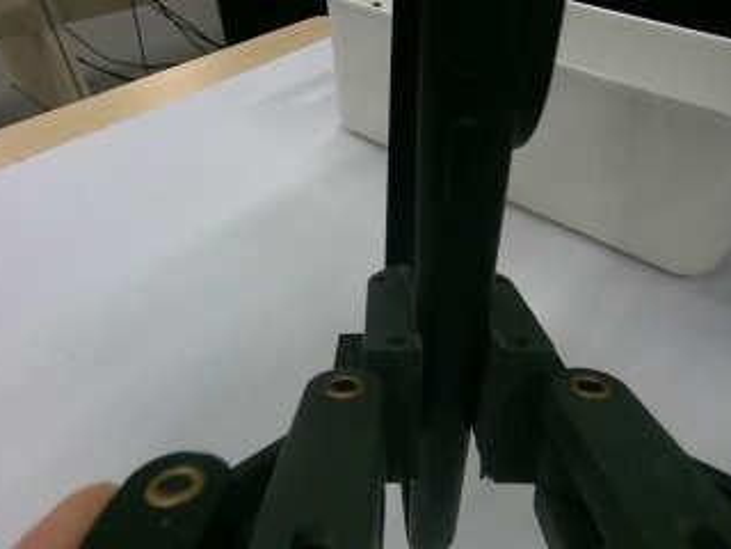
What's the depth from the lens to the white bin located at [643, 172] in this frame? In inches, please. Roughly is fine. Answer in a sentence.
From the lens, the white bin located at [643, 172] is about 9 in away.

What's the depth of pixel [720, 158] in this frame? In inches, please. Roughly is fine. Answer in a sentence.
From the lens, pixel [720, 158] is about 8 in away.

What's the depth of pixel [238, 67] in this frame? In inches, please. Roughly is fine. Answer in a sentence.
From the lens, pixel [238, 67] is about 19 in away.

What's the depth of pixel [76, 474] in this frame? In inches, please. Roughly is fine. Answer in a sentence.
From the lens, pixel [76, 474] is about 8 in away.

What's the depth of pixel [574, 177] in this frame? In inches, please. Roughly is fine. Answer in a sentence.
From the lens, pixel [574, 177] is about 11 in away.

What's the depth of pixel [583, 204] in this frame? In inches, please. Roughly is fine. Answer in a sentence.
From the lens, pixel [583, 204] is about 11 in away.

